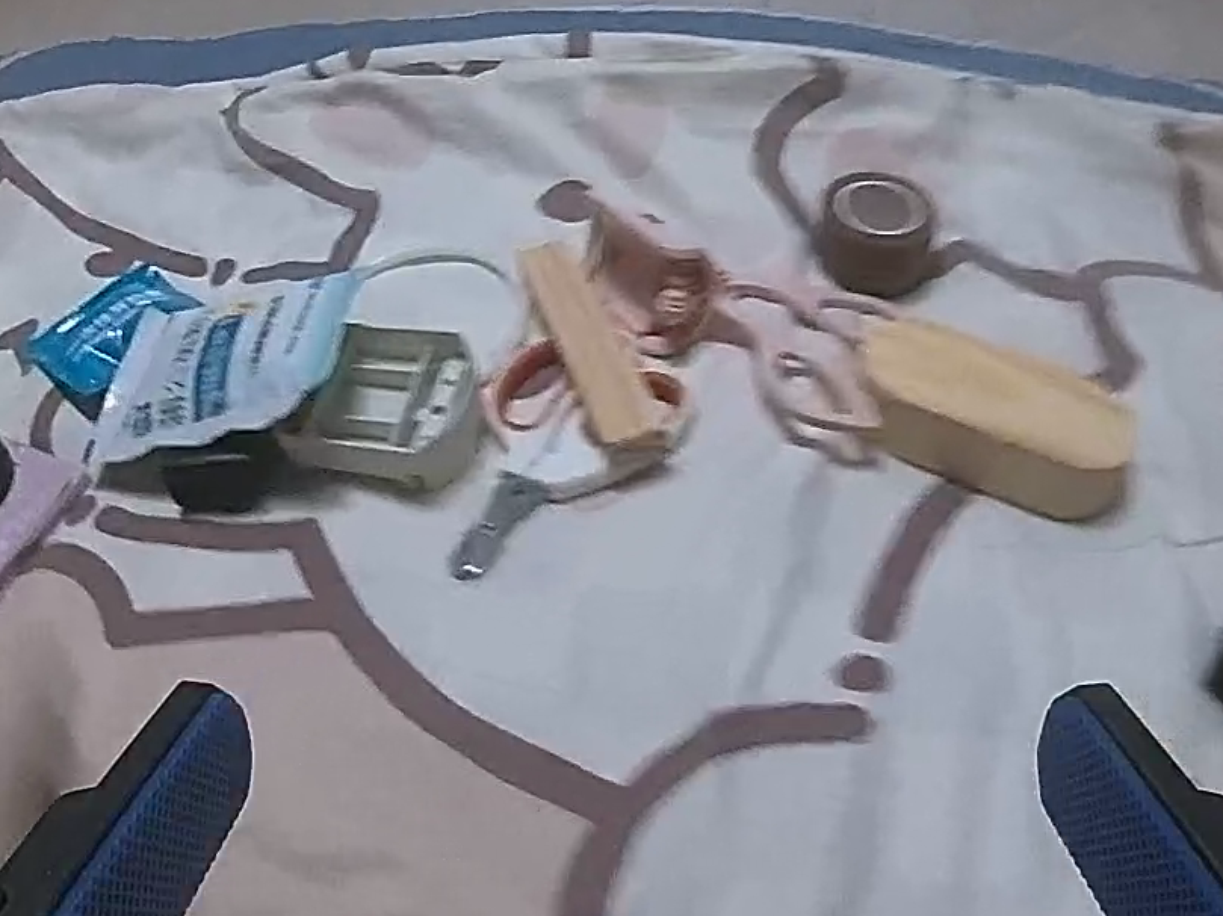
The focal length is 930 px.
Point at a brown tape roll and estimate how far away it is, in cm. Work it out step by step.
Position in the image: (880, 233)
Edges: (819, 223), (933, 245)
Apparent span = √((933 - 819)² + (245 - 223)²) = 116 px
Physical span ≈ 4.0 cm
Depth = focal length × physical span / apparent span = 930 × 4.0 / 116 = 32.1 cm
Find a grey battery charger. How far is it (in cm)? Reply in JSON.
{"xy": [393, 422], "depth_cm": 26.5}
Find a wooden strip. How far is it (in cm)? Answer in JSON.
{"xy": [590, 354], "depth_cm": 27.8}
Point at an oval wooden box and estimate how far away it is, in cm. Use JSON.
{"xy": [998, 414], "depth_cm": 25.1}
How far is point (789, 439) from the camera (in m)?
0.270
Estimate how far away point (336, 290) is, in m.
0.278
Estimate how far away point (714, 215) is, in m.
0.338
